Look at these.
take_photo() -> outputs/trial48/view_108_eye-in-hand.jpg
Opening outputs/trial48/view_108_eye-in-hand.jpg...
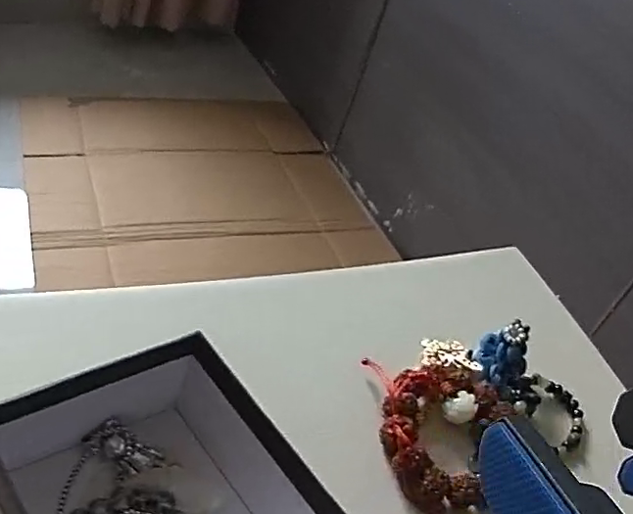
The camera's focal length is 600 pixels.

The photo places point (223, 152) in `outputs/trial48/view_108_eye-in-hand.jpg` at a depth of 50.0 inches.
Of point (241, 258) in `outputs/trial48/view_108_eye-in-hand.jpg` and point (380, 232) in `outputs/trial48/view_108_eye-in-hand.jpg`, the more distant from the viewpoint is point (380, 232) in `outputs/trial48/view_108_eye-in-hand.jpg`.
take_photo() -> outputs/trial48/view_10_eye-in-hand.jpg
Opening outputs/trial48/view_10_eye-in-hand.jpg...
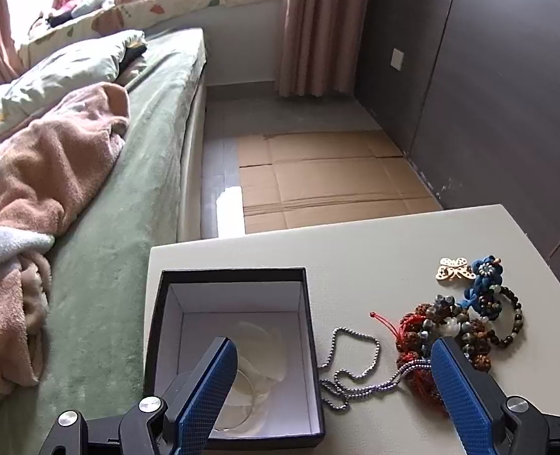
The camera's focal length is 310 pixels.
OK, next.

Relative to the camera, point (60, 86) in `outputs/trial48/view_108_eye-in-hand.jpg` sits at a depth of 50.8 inches.
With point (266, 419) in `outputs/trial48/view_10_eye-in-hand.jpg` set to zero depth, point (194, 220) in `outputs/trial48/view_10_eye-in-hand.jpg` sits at 20.7 inches.
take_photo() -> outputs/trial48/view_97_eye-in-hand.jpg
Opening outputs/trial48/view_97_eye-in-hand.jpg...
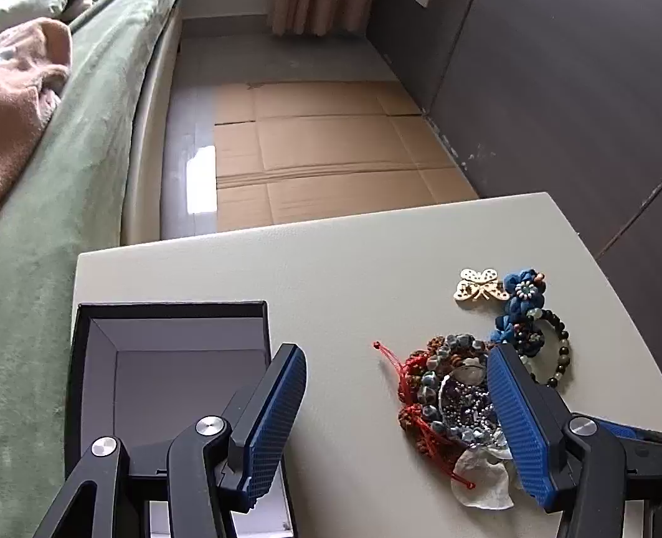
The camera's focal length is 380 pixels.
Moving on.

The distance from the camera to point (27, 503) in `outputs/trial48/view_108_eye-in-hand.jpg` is 8.6 inches.
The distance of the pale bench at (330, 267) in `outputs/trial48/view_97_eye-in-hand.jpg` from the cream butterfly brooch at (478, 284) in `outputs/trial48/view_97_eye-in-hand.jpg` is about 4.4 inches.
